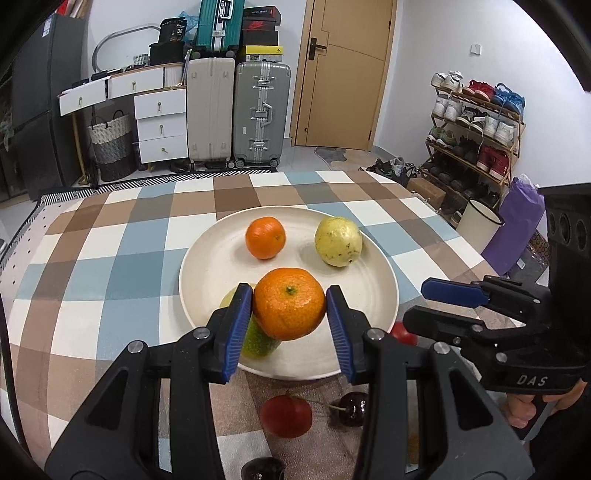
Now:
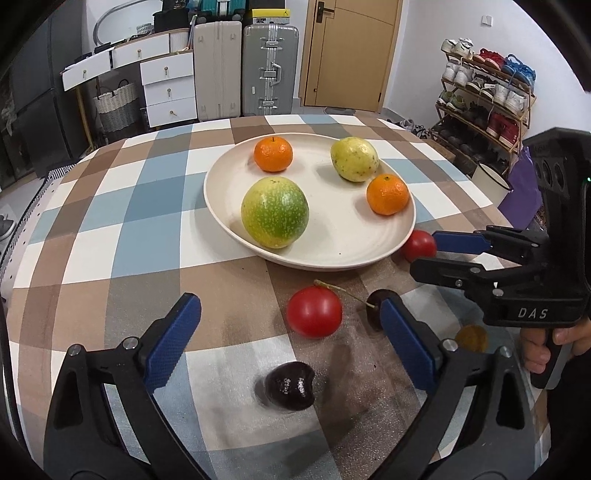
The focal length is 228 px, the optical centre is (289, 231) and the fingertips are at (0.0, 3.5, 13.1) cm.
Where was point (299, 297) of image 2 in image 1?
[271, 405]
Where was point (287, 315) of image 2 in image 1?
[261, 416]
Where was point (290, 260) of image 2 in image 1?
[263, 372]
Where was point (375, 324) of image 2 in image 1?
[346, 422]
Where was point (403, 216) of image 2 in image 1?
[384, 306]
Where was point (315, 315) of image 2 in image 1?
[285, 422]
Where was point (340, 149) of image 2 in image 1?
[322, 234]
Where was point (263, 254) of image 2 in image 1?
[238, 365]
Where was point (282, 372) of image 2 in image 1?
[255, 466]
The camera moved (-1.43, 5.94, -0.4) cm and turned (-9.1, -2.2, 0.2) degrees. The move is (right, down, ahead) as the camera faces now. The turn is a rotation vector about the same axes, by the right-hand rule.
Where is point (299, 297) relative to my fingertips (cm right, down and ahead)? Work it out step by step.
In image 1: (271, 405)
Lens distortion: too large to triangulate
Estimated depth ≈ 13.9 cm
Right of the camera = (x - centre x) * depth / focal length = (299 - 289) * 13.9 / 228 = 0.6 cm
Down from the camera = (y - centre y) * depth / focal length = (297 - 231) * 13.9 / 228 = 4.0 cm
Offset = (right, down, depth) - fingertips = (0.6, 4.0, 13.9) - (0.0, 3.5, 13.1) = (0.6, 0.5, 0.8) cm
Between the fingers? maybe
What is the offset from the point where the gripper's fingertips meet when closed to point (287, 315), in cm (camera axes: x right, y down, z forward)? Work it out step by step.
In image 1: (261, 416)
Lens distortion: too large to triangulate
Estimated depth ≈ 14.3 cm
Right of the camera ≈ -0.1 cm
Down from the camera ≈ 5.5 cm
Offset = (right, down, depth) - fingertips = (-0.1, 5.5, 14.3) - (0.0, 3.5, 13.1) = (-0.1, 2.0, 1.2) cm
Between the fingers? no
